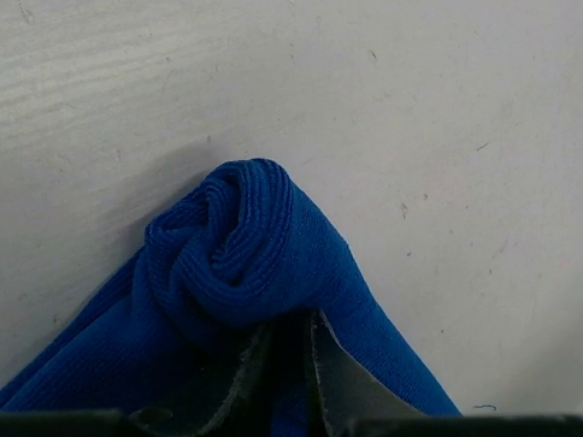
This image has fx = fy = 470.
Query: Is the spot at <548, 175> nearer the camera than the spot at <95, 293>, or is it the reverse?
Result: the spot at <95, 293>
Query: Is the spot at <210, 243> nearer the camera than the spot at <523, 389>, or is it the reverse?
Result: the spot at <210, 243>
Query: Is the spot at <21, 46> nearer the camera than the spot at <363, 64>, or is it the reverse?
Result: the spot at <21, 46>
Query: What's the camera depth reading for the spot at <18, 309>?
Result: about 126 mm
